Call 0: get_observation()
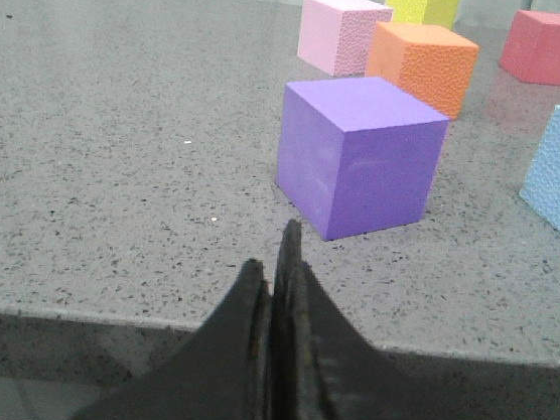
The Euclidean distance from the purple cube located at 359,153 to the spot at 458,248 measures 7.5 centimetres.
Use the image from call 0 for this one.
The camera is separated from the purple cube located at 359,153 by 21.8 centimetres.
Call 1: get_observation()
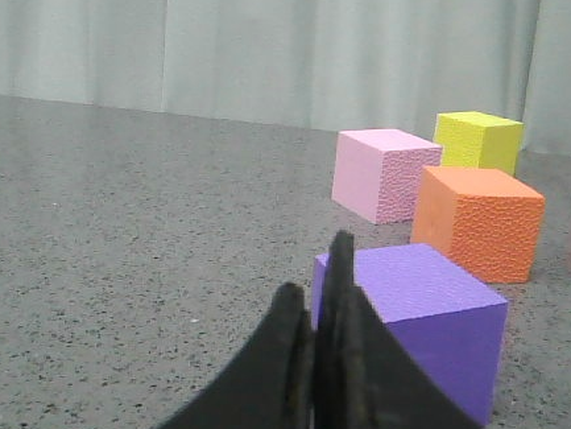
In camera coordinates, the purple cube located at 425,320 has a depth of 24.0 centimetres.
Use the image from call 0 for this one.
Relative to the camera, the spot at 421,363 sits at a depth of 19.0 centimetres.
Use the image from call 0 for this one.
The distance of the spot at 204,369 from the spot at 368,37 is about 43.4 centimetres.
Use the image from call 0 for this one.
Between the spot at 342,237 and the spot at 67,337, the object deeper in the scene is the spot at 342,237.
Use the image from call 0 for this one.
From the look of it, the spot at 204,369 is 7.2 centimetres from the camera.
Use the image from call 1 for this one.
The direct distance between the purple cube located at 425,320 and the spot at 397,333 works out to 1.2 centimetres.
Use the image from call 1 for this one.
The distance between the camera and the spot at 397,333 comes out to 23.7 centimetres.
